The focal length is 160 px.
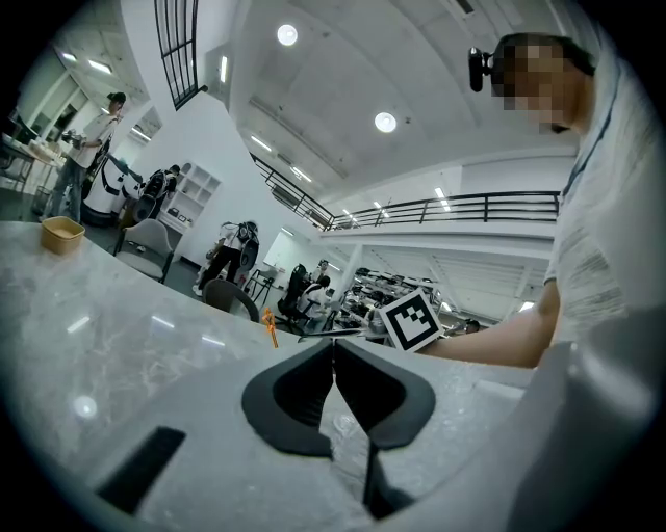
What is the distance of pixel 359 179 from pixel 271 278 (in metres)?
5.33

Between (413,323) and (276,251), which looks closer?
(413,323)

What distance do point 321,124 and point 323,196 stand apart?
149.32 inches

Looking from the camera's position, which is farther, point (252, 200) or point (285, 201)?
point (285, 201)

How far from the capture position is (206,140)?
235.8 cm

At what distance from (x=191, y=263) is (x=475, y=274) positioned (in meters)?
6.24

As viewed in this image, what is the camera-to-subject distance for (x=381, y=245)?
11.839 ft

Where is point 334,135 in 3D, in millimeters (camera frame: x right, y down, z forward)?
(34, -4680, 4933)

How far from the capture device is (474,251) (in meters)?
2.04

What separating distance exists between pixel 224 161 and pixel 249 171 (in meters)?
0.61

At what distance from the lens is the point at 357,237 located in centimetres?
431.4

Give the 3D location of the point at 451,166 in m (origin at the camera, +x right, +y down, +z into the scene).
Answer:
(3.282, -2.660, 3.414)

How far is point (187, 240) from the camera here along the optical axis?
2529mm

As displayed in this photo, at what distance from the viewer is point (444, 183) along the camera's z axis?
172.58 inches

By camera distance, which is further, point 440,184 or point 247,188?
point 440,184

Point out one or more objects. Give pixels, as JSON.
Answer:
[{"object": "stick", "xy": [271, 328]}]

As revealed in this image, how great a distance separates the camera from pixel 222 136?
8.317 ft

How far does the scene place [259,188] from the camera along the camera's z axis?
10.866 ft
